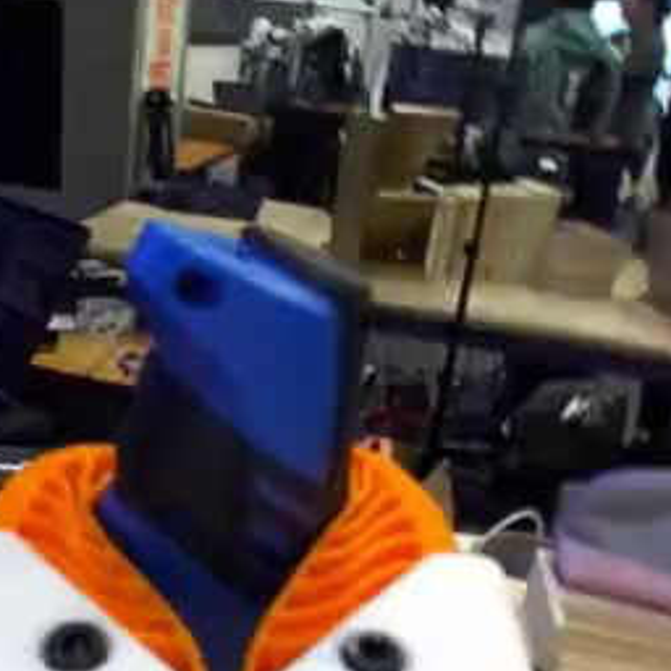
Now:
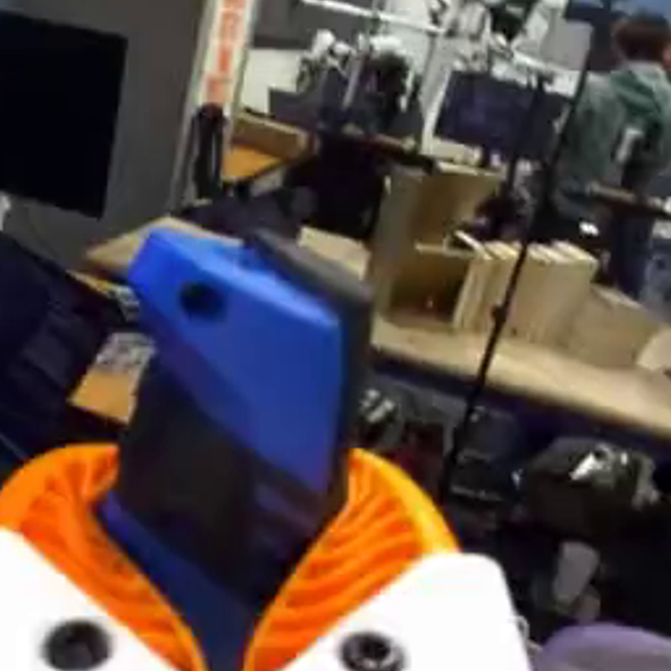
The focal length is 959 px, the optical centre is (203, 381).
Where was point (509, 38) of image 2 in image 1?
[443, 9]
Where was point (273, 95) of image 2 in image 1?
[218, 86]
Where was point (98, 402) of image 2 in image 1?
[74, 364]
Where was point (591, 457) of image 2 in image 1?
[576, 398]
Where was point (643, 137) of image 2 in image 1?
[588, 77]
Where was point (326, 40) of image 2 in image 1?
[263, 27]
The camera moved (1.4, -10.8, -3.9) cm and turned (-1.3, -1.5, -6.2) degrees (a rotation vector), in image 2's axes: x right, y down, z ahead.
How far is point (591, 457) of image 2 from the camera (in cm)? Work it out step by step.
Same point in image 1: (576, 398)
Lens distortion: small
With the camera's turn undone = (576, 398) rotated by (1.3, 1.5, 6.2) degrees = (602, 418)
Shift in y = 418 - 457 = -39 px
Pixels from centre = 418 - 381 = 37 px
Depth = (focal length * move down - pixels from centre * move ahead) / shift = (959 * (-10.8) - 37 * (-3.9)) / (-39) = (-10357.2 - (-144.3)) / (-39) = -10212.9 / (-39) = 261.9 cm
